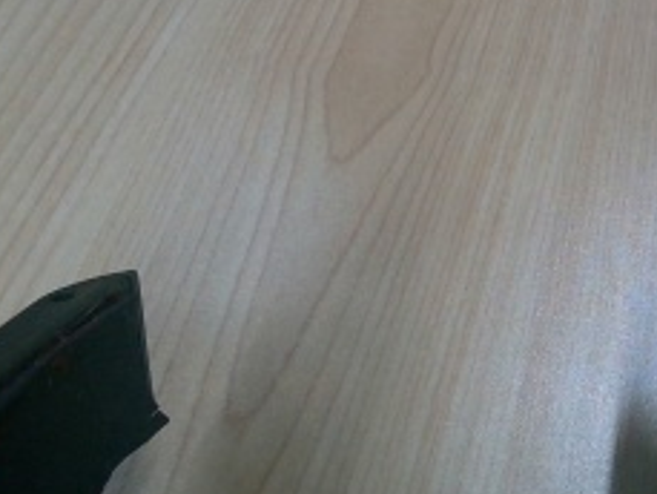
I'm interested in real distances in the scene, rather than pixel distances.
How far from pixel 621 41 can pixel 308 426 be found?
11.8 cm

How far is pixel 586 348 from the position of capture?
4.39 inches

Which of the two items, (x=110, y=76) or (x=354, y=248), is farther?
(x=110, y=76)

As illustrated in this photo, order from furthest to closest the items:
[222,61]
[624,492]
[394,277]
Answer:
[222,61] → [394,277] → [624,492]

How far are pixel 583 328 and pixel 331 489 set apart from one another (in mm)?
55

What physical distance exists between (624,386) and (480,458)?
0.030 metres

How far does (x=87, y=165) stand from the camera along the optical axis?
14.3 cm

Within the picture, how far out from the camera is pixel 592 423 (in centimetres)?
10.5

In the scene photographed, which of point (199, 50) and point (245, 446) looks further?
point (199, 50)

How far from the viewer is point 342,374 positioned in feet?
0.373

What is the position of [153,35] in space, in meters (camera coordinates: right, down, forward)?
(-0.043, -0.052, 0.162)

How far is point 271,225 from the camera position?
13.1 cm

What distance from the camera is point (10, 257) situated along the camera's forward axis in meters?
0.133

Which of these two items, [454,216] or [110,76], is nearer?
[454,216]

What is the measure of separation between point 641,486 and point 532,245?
0.161 ft

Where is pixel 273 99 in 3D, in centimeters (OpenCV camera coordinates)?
(-1.2, -3.4, 14.8)

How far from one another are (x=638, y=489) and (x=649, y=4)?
4.74 inches

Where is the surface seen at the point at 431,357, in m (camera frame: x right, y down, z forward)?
(0.019, 0.021, 0.114)

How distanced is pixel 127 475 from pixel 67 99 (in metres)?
0.090

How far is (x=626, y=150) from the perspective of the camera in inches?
5.22

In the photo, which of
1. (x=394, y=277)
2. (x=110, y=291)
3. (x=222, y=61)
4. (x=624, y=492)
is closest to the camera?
(x=110, y=291)

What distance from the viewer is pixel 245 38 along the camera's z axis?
15.9 centimetres

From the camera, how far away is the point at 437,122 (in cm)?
14.0
